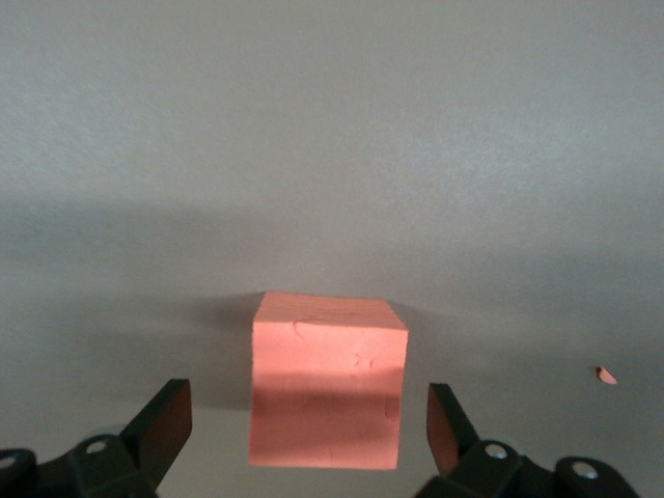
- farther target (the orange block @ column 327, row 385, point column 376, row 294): Point column 376, row 294.
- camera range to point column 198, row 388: 0.210 metres.
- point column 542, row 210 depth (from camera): 0.211 metres.
